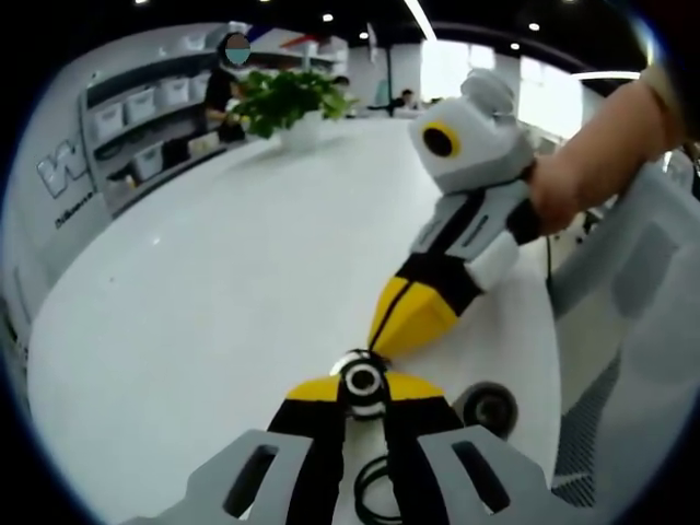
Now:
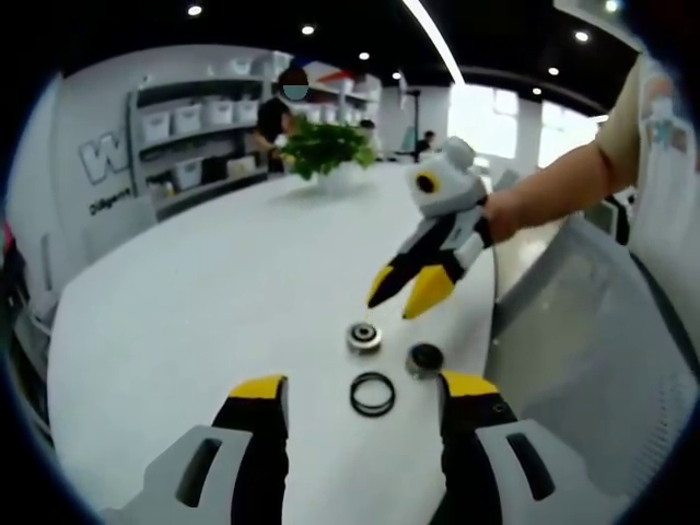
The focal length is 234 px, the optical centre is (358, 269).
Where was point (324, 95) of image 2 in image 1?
[287, 60]
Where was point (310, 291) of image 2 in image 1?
[263, 289]
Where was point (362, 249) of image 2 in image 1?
[341, 211]
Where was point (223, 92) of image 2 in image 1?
[178, 71]
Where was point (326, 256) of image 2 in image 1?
[289, 227]
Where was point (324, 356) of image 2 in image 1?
hidden
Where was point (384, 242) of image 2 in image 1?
[371, 197]
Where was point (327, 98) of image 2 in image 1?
[290, 63]
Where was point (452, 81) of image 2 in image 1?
[423, 37]
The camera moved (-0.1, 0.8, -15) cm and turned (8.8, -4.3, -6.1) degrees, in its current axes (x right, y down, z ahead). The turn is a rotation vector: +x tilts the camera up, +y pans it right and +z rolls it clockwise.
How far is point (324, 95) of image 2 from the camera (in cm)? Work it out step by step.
In image 1: (287, 60)
Lens distortion: too large to triangulate
Depth by eye ≈ 269.1 cm
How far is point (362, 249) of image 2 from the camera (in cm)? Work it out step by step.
In image 1: (341, 211)
Lens distortion: small
Without the rotation = (341, 211) rotated by (-8.8, 4.3, 6.1) degrees = (363, 248)
Shift in x = 363 - 362 = 1 px, too small to triangulate
Depth by eye ≈ 47.0 cm
